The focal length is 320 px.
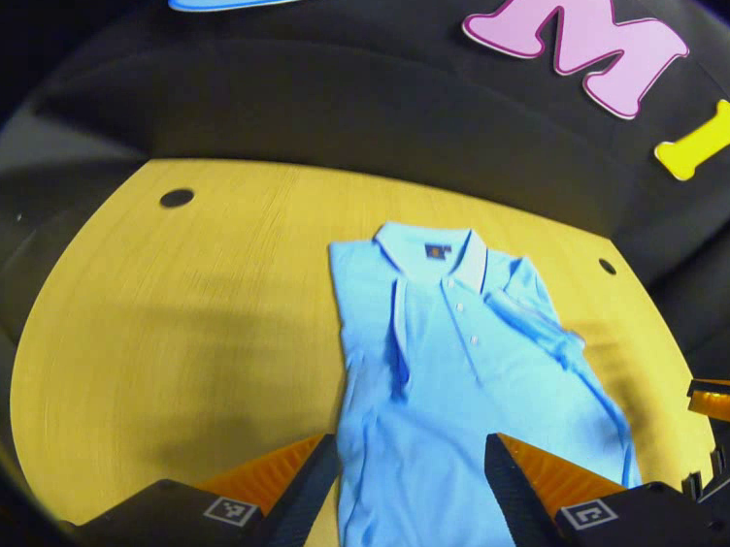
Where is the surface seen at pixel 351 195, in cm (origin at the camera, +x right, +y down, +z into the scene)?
(-2.4, -14.2, 49.1)

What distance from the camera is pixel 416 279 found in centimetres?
38.1

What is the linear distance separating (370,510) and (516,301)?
1.057 ft

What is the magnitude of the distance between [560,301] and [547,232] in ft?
0.74

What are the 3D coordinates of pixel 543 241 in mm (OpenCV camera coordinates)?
(339, -77, 537)

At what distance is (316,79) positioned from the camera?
0.34 metres

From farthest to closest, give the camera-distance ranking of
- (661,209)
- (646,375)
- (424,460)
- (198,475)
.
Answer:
(661,209)
(646,375)
(424,460)
(198,475)

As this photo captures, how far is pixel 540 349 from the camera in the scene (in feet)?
1.09

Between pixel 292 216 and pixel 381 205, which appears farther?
pixel 381 205

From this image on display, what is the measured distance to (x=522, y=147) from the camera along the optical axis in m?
0.45

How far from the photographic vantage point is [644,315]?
0.46 m

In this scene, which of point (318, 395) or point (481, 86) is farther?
point (481, 86)

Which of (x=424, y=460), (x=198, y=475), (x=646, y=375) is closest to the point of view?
(x=198, y=475)

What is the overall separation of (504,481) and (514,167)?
0.55 m

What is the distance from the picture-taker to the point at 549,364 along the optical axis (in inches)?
12.54

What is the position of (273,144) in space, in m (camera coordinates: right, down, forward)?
(-0.158, -0.239, 0.459)

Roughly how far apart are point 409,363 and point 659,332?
1.933ft

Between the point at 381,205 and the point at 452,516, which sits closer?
the point at 452,516

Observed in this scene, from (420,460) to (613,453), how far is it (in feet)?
0.84

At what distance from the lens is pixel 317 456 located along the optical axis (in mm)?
114

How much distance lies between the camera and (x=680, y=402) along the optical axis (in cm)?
29.2

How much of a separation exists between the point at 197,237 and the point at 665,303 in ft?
3.54

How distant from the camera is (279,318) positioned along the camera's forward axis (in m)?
0.30
